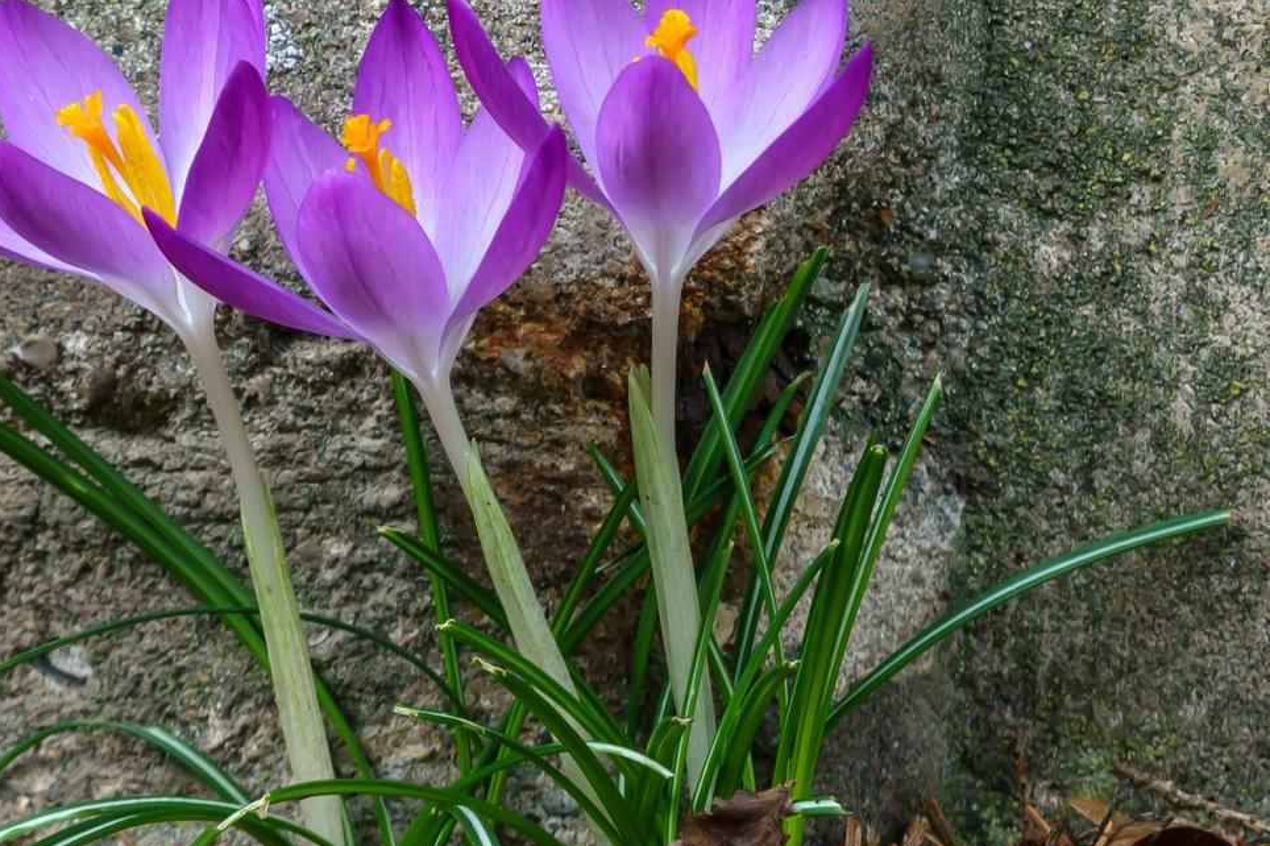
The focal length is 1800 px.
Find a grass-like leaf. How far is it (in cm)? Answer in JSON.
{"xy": [1013, 589], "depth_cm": 25.7}
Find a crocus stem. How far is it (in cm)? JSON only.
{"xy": [278, 630], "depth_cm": 24.7}
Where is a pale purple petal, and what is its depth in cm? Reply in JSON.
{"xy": [207, 37], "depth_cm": 24.3}
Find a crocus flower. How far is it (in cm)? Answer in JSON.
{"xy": [108, 240], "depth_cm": 22.5}
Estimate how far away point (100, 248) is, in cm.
22.6
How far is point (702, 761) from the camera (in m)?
0.24
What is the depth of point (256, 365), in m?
0.28
